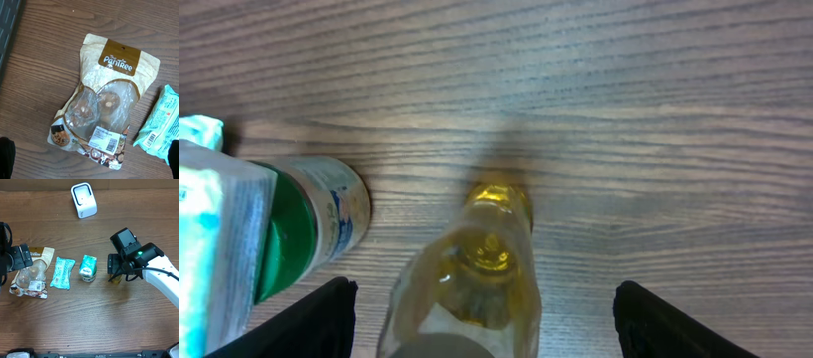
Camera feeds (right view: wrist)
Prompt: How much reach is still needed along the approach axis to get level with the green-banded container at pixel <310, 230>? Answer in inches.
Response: 2.1 inches

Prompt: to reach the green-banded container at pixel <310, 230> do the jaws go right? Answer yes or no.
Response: no

